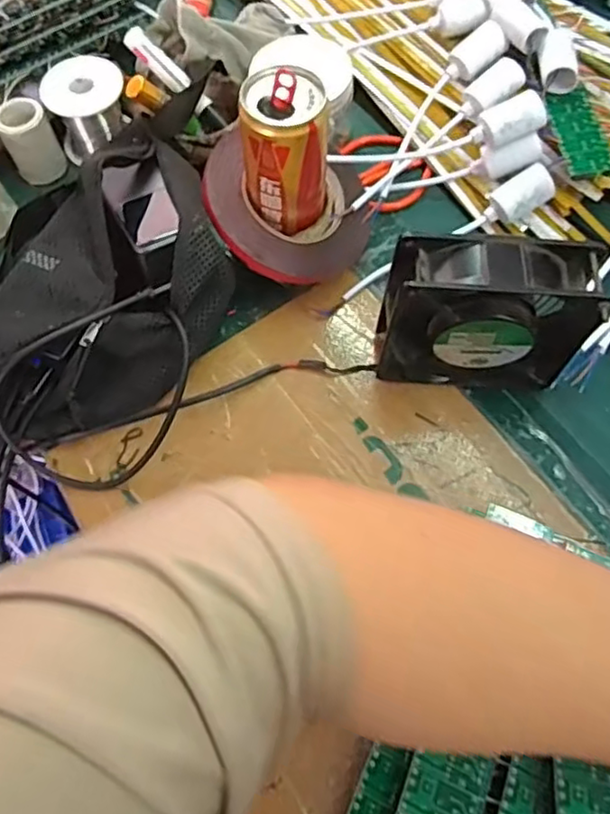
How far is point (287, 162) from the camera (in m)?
0.422
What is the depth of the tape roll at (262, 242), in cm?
48.3
